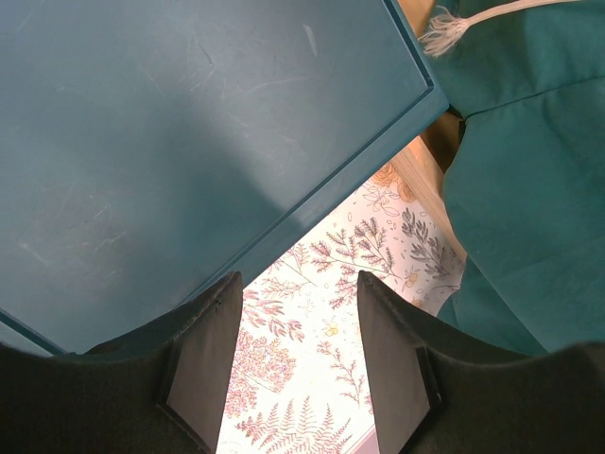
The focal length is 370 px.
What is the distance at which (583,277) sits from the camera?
226 mm

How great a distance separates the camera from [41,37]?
13.4cm

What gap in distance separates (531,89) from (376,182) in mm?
165

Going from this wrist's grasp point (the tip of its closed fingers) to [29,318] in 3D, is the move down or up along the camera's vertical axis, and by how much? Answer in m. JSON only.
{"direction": "down", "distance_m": 0.019}

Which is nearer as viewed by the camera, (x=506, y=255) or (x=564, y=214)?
(x=564, y=214)

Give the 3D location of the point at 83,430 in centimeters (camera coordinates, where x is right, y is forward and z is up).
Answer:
(-2.9, 4.8, -2.6)

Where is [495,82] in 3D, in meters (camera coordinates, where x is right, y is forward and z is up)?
(0.132, 0.252, 0.102)

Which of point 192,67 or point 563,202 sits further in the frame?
point 563,202

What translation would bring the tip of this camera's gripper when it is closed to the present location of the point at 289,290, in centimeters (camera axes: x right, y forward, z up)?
(-1.2, 23.0, -4.2)

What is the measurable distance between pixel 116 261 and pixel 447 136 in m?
0.33

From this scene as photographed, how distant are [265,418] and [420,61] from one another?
39.0cm

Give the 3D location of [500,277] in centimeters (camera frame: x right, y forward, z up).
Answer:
(14.7, 27.4, -3.4)

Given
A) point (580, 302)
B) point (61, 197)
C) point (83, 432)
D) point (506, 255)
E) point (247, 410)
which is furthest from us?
point (247, 410)

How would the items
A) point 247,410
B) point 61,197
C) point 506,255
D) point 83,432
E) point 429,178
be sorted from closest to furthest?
1. point 83,432
2. point 61,197
3. point 506,255
4. point 429,178
5. point 247,410

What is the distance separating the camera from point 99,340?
171 millimetres

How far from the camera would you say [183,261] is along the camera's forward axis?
6.79 inches

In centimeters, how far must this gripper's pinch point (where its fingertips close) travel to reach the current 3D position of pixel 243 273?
4.2

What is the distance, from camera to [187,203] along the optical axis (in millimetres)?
166

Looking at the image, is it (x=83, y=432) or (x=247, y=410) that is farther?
(x=247, y=410)

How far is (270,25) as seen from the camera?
0.511ft

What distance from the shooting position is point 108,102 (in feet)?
0.48

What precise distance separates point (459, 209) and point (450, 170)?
0.03 metres

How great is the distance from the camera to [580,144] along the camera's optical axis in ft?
0.68

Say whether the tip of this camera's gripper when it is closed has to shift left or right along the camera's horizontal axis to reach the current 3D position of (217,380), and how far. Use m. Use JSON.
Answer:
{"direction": "left", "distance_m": 0.023}

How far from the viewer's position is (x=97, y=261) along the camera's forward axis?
16.1cm

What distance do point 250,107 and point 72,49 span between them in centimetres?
7.0

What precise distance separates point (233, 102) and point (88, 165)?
65 mm
